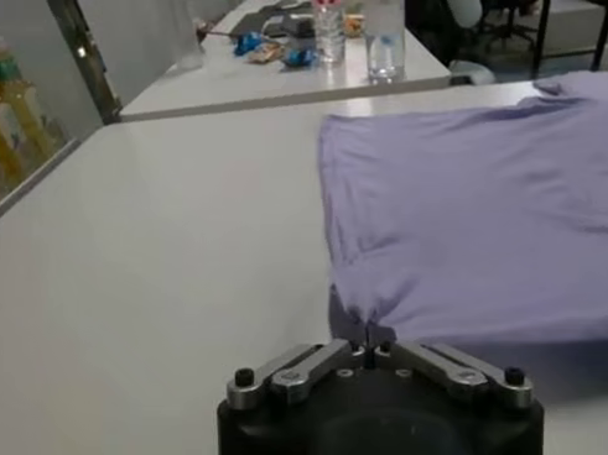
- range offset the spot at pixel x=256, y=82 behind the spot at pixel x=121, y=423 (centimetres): 55.3
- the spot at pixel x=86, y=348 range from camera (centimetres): 31.4
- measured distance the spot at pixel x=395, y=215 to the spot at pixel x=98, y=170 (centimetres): 41.4
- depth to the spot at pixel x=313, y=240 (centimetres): 37.7
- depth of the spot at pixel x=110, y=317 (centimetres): 33.6
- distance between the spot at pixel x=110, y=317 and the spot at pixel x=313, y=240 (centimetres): 17.7
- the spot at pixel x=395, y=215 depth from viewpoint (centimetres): 37.3
